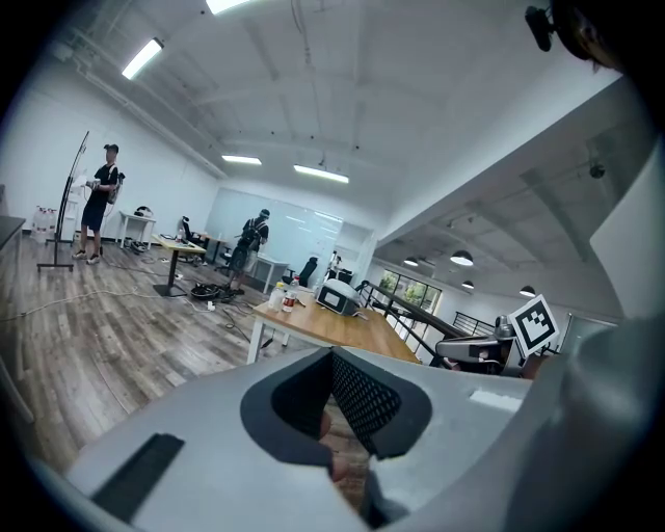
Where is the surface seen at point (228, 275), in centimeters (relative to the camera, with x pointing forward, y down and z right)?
(355.2, 19.1, -258.0)

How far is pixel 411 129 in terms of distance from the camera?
6.662ft

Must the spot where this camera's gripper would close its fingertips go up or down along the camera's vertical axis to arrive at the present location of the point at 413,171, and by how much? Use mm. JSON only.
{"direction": "up", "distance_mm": 2031}

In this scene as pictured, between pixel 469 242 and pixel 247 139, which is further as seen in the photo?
pixel 469 242

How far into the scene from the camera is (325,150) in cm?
320.4

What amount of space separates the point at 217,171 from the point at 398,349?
6152 mm

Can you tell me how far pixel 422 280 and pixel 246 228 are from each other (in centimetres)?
690.4

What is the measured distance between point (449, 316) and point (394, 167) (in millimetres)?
6975

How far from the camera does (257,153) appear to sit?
384.1 centimetres

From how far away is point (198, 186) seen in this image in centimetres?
375.1

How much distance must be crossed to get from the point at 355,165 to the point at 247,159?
105.49 inches

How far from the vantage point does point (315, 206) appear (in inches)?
167.97

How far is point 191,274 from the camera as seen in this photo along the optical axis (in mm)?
2572

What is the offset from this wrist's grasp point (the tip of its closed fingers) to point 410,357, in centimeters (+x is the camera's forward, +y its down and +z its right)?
(69.0, 47.7, 46.4)

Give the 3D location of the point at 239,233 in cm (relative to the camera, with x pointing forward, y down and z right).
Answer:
(432.3, -106.0, -276.0)

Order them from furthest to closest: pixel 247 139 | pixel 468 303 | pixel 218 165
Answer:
pixel 468 303, pixel 218 165, pixel 247 139

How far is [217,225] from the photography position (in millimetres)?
4378

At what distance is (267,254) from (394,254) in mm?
5049

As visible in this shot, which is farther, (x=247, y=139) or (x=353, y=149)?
(x=247, y=139)

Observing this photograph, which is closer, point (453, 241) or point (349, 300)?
point (349, 300)

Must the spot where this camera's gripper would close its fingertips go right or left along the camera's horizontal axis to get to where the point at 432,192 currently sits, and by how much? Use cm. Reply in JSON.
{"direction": "right", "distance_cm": 125.4}

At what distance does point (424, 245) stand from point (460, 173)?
5.892 m

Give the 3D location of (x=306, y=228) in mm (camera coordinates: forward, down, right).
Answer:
(4283, -1121, -695)

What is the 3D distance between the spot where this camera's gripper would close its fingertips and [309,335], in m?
0.765

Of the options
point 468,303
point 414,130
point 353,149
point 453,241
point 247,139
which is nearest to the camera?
point 414,130

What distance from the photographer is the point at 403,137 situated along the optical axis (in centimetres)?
228.1

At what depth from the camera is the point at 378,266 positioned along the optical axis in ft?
21.873
